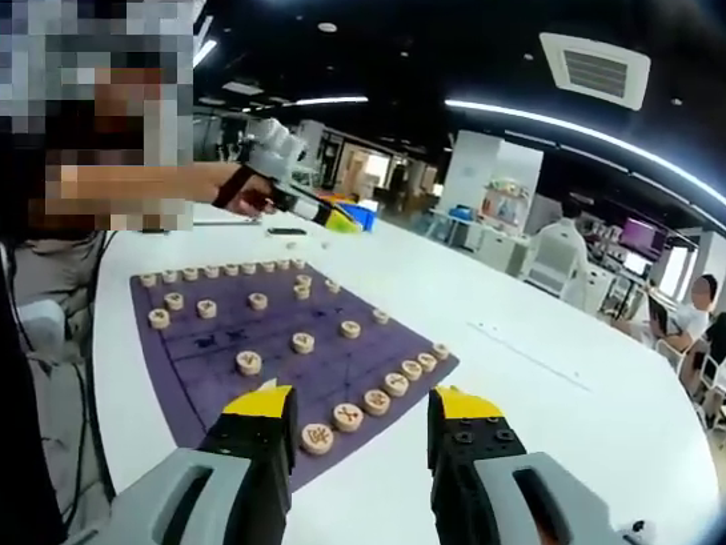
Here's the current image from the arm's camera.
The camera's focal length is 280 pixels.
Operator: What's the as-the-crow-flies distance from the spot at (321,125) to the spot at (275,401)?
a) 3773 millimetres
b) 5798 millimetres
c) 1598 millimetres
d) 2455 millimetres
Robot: b) 5798 millimetres
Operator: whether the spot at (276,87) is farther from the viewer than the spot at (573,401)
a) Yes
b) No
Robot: a) Yes
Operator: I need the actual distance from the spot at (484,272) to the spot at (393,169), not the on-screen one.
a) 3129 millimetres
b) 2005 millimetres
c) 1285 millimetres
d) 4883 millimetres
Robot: d) 4883 millimetres
